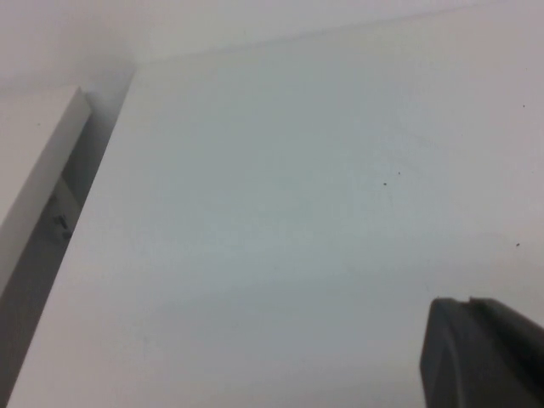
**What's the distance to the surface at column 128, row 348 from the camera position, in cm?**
27.3 cm or so.

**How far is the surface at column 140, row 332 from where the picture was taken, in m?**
0.279 m from the camera.

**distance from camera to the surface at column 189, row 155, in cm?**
Close to 40.2 cm.

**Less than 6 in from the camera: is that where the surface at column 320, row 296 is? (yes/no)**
no

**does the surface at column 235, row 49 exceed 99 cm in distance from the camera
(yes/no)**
no

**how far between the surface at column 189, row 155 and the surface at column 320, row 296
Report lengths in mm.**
My estimate is 178 mm.

